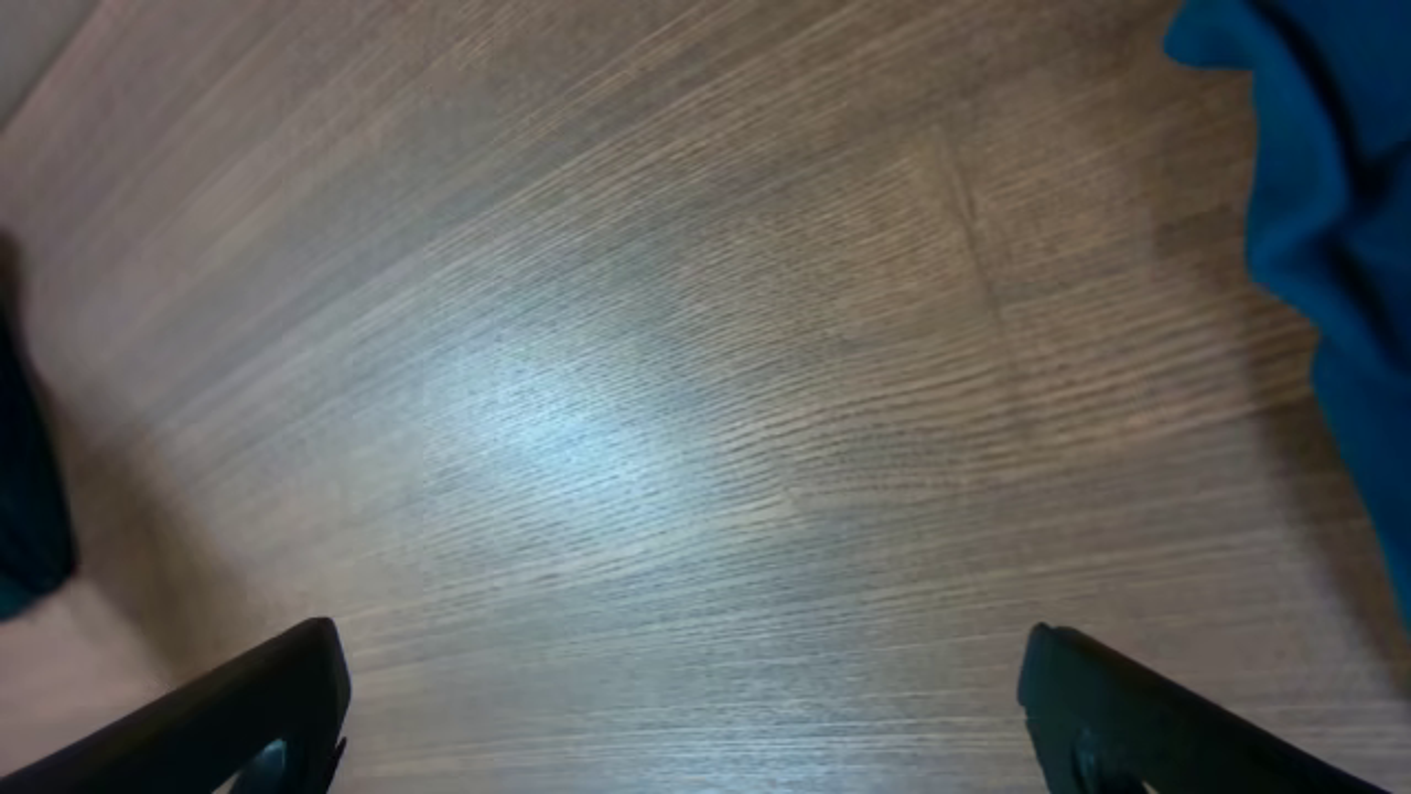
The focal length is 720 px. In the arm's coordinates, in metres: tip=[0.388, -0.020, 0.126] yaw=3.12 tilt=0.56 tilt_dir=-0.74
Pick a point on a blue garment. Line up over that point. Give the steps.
Blue garment: at (1326, 51)
Where the gripper would land: (893, 483)
Error right in the image ≈ 0.086 m
Error up in the image ≈ 0.098 m
Image right, in the arm's axes = (cos(yaw), sin(yaw)) = (cos(3.12), sin(3.12)) = (-1.000, 0.022)
Image up, in the arm's axes = (-sin(yaw), cos(yaw)) = (-0.022, -1.000)
Move = error right · image right + error up · image up = 0.086 · (-1.000, 0.022) + 0.098 · (-0.022, -1.000) = (-0.088, -0.096) m
Target = tip + move = (0.388, -0.020) + (-0.088, -0.096) = (0.300, -0.116) m
Length of the move = √((-0.088)² + (-0.096)²) = 0.130 m
Lined up already (within 0.02 m)? 0.130 ≥ 0.02, so no
